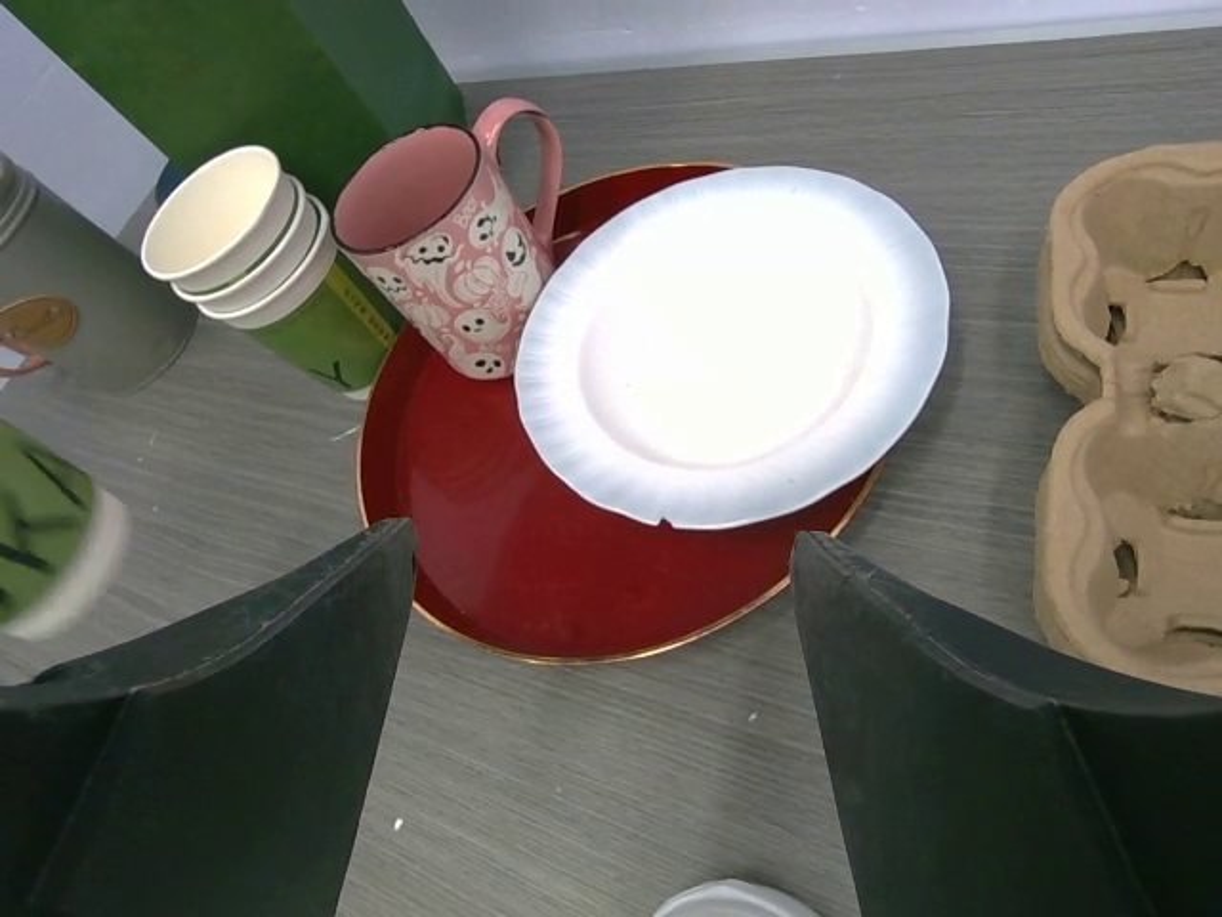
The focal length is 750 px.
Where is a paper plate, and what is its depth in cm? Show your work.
Location: (736, 344)
Opposite edges: (535, 447), (933, 248)
Size in pixels = sqrt((933 - 535)^2 + (447 - 248)^2) = 445 px
Actual size: about 20.3 cm
Distance = focal length * actual size / size in pixels = 750 * 20.3 / 445 = 34.2 cm
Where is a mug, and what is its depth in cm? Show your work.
Location: (430, 220)
Opposite edges: (402, 138), (542, 288)
Size in pixels = sqrt((542 - 402)^2 + (288 - 138)^2) = 205 px
Actual size: about 10.5 cm
Distance = focal length * actual size / size in pixels = 750 * 10.5 / 205 = 38.4 cm
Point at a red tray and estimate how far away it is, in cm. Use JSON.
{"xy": [537, 574], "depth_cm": 37.6}
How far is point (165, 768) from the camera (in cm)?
6.8
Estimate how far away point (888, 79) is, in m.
0.45
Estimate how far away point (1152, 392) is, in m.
0.25
